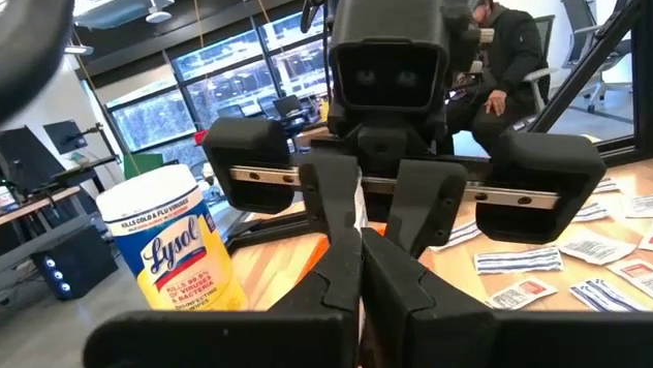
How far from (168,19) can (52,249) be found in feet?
10.744

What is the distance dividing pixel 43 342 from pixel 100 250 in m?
1.047

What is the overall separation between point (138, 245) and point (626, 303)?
476 mm

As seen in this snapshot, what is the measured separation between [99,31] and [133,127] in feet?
4.433

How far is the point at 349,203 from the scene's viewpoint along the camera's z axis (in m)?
0.148

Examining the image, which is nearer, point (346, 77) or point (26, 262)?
point (346, 77)

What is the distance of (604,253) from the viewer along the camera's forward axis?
34.9 cm

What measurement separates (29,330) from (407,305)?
12.201 feet

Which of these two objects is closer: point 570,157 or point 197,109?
point 570,157

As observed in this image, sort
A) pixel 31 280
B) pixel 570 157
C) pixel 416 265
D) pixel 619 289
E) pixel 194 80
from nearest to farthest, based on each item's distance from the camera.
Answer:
1. pixel 416 265
2. pixel 570 157
3. pixel 619 289
4. pixel 31 280
5. pixel 194 80

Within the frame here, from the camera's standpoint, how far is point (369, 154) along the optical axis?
0.175 m

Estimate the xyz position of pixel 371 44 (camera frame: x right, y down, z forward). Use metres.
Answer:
(0.019, -0.058, 0.141)

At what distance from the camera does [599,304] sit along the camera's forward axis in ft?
0.968

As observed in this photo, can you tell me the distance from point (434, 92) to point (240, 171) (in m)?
0.106

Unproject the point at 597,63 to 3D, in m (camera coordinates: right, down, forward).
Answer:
(0.398, -0.177, 0.483)

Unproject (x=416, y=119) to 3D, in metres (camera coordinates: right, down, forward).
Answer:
(0.048, -0.034, 0.177)

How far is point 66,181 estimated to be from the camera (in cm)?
352.4

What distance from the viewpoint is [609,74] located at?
320.3 centimetres

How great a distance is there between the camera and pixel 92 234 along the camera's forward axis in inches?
129.59

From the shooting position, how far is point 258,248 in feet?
2.110

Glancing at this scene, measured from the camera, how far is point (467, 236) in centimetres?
46.5

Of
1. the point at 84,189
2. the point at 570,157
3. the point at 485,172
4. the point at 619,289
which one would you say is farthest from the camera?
the point at 84,189

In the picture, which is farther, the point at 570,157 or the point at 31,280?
the point at 31,280
